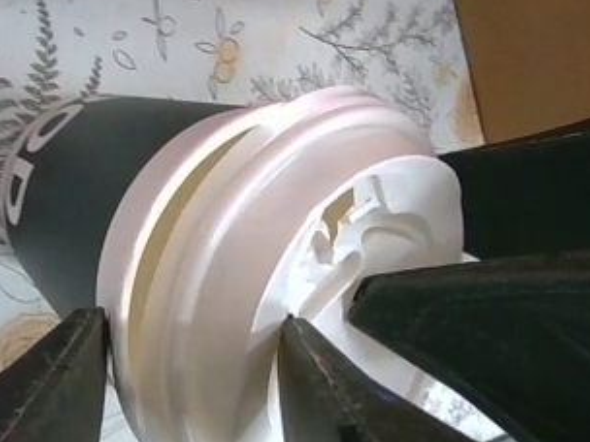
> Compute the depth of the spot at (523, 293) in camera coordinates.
The range from the camera to the spot at (523, 293) is 15.0 centimetres.
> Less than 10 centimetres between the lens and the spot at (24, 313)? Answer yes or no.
No
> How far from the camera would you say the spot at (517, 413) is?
The image puts the spot at (517, 413) at a depth of 16.3 centimetres.
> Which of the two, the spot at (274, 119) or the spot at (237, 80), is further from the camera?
As for the spot at (274, 119) and the spot at (237, 80), the farther away is the spot at (237, 80).
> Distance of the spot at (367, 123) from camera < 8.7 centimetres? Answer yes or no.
No
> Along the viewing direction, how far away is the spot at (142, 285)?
From where the picture was taken, the spot at (142, 285) is about 14.0 centimetres away.
